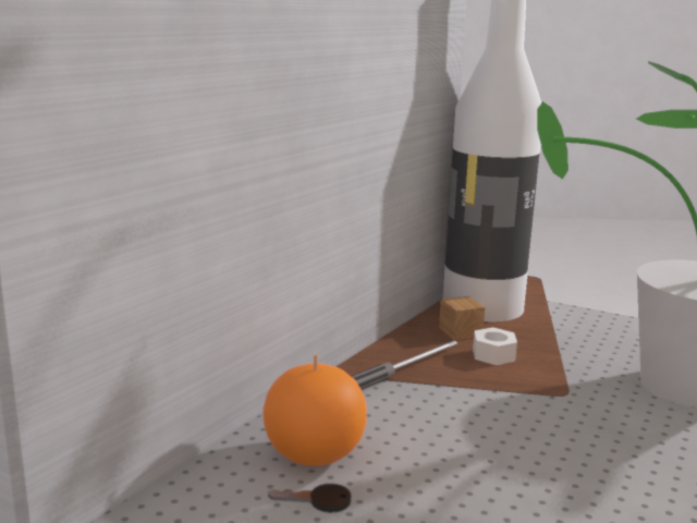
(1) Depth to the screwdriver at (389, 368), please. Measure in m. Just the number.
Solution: 0.592
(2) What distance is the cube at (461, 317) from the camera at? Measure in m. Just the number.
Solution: 0.663
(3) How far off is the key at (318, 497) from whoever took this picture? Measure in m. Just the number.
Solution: 0.447
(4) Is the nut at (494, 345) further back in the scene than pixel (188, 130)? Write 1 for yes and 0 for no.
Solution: 1
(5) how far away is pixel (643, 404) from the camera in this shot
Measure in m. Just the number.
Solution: 0.570
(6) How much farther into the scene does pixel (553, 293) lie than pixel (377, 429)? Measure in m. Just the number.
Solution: 2.298
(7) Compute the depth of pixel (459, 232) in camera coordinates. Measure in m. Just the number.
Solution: 0.700
